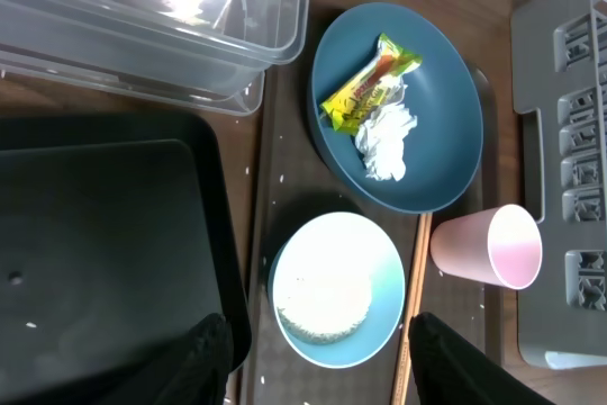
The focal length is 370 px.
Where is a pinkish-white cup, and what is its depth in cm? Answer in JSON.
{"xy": [486, 245], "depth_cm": 31.7}
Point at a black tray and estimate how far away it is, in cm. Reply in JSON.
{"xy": [85, 197], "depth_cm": 25.6}
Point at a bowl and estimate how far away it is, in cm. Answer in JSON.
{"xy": [443, 144], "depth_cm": 39.5}
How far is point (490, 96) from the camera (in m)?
0.46
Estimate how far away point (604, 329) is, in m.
0.37
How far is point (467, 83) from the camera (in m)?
0.39
